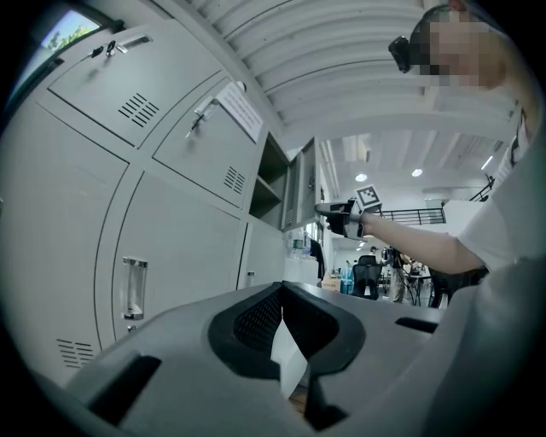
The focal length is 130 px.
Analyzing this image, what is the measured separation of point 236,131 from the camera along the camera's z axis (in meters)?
0.364

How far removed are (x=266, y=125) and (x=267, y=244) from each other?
1.756 feet

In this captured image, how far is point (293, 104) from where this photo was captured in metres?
1.225

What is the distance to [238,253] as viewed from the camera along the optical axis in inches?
13.93

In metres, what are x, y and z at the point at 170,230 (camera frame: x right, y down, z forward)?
(-0.200, 0.023, 0.204)

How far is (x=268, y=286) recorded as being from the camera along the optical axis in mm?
99

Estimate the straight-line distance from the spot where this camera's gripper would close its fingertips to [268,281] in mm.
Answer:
407

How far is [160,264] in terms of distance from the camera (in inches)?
7.15

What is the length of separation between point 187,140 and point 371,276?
2.543 meters

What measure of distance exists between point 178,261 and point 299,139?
168.9 cm

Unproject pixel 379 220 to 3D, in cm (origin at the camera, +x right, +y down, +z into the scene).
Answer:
(28.8, 0.6, 30.2)

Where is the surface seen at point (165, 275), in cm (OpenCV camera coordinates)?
(-20.4, 10.6, 18.6)

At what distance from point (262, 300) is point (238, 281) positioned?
30.9 cm

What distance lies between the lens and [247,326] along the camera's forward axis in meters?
0.062

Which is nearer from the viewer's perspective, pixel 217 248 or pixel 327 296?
pixel 327 296

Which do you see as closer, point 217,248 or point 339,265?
point 217,248

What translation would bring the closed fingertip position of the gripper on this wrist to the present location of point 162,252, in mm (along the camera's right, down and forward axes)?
(-215, 8, 78)

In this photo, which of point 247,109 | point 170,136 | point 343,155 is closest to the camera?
point 170,136

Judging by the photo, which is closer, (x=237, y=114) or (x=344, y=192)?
(x=237, y=114)

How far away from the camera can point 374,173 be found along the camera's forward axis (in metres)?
4.431

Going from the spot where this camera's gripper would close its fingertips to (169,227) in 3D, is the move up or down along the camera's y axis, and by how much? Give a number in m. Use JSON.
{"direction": "up", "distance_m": 0.036}

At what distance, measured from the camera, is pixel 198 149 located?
25.7cm

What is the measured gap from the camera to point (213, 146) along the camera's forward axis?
0.294 meters

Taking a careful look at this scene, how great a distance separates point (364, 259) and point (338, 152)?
12.749 feet

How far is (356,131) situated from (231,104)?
1.446 meters

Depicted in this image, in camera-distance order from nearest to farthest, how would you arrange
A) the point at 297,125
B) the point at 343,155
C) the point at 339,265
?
the point at 297,125, the point at 343,155, the point at 339,265

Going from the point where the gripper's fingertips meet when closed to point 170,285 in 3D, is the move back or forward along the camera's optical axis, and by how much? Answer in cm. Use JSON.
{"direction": "forward", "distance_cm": 7.9}
